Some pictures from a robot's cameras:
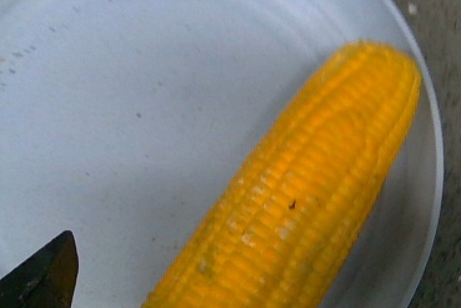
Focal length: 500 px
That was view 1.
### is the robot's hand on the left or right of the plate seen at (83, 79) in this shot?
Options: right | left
right

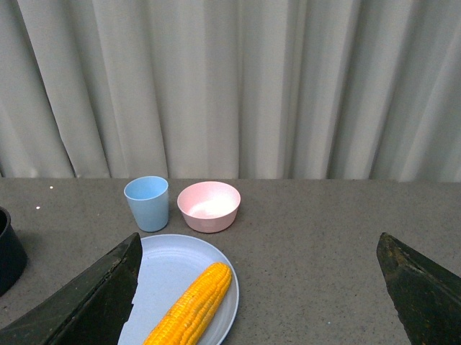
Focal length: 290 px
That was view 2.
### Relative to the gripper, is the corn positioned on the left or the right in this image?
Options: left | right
left

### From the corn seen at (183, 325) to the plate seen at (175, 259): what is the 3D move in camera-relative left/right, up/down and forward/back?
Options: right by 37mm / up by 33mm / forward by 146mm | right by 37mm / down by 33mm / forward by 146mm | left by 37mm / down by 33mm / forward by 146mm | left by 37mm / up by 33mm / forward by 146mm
left by 37mm / up by 33mm / forward by 146mm

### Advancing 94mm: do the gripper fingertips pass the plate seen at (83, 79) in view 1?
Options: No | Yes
No

